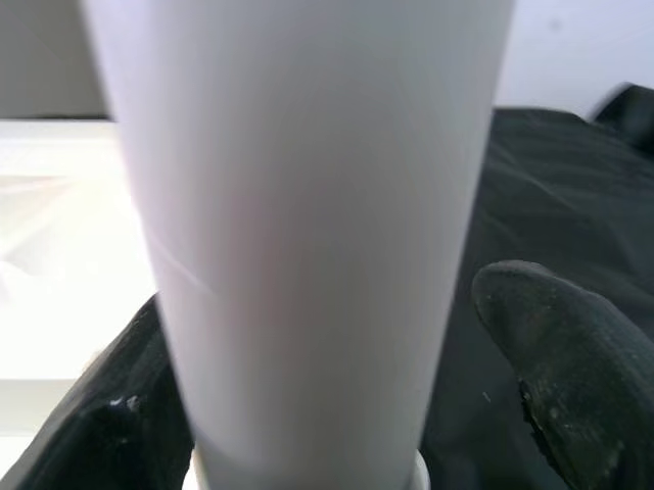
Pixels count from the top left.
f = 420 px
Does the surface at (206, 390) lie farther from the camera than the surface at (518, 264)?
no
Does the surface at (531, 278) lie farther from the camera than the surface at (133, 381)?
yes
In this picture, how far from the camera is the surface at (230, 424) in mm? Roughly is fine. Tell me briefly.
Depth: 64 millimetres.
